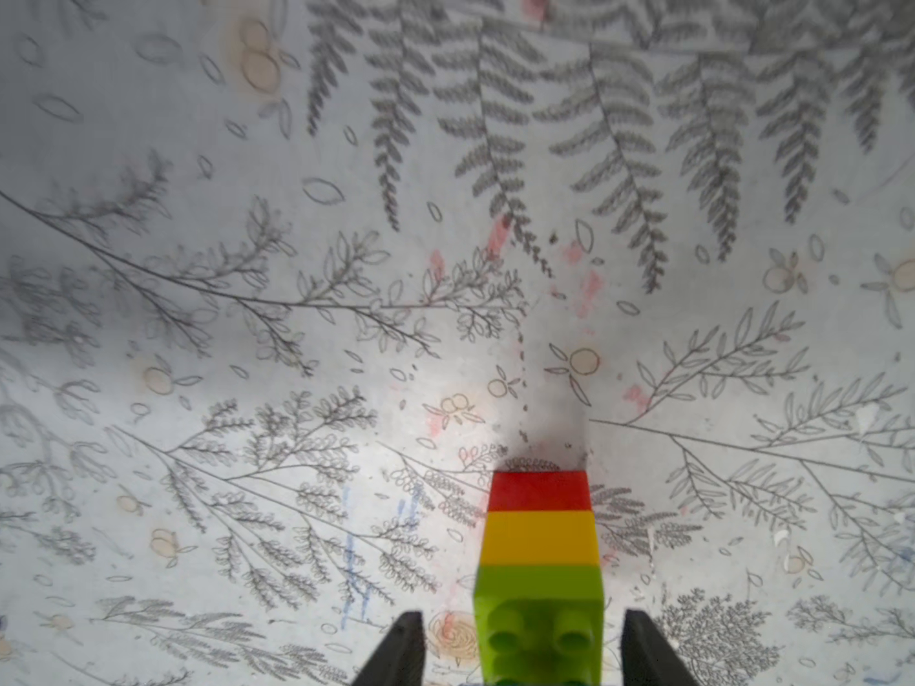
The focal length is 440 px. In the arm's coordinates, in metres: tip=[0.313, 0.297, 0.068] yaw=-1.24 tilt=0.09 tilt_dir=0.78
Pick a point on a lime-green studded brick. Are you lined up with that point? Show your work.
Lime-green studded brick: at (538, 606)
Spot straight below the gripper: (524, 634)
Error right in the picture: about 0.003 m
Error up in the picture: about -0.001 m
Picture right, in the arm's axes = (cos(yaw), sin(yaw)) = (cos(-1.24), sin(-1.24)) = (0.325, -0.946)
Picture up, in the arm's axes = (-sin(yaw), cos(yaw)) = (0.946, 0.325)
Move = error right * picture right + error up * picture up = 0.003 * (0.325, -0.946) + (-0.001) * (0.946, 0.325) = (0.000, -0.003) m
Target = tip + move = (0.313, 0.297) + (0.000, -0.003) = (0.313, 0.294) m
Distance to move = sqrt(0.000^2 + (-0.003)^2) = 0.003 m
Lined up (within 0.02 m)? 0.003 < 0.02, so yes
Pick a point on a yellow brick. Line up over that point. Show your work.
Yellow brick: at (525, 537)
Spot straight below the gripper: (524, 634)
Error right in the picture: about -0.001 m
Error up in the picture: about 0.003 m
Picture right, in the arm's axes = (cos(yaw), sin(yaw)) = (cos(-1.24), sin(-1.24)) = (0.325, -0.946)
Picture up, in the arm's axes = (-sin(yaw), cos(yaw)) = (0.946, 0.325)
Move = error right * picture right + error up * picture up = -0.001 * (0.325, -0.946) + 0.003 * (0.946, 0.325) = (0.003, 0.002) m
Target = tip + move = (0.313, 0.297) + (0.003, 0.002) = (0.316, 0.299) m
Distance to move = sqrt(0.003^2 + 0.002^2) = 0.004 m
Lined up before moving (within 0.02 m)? 0.004 < 0.02, so yes
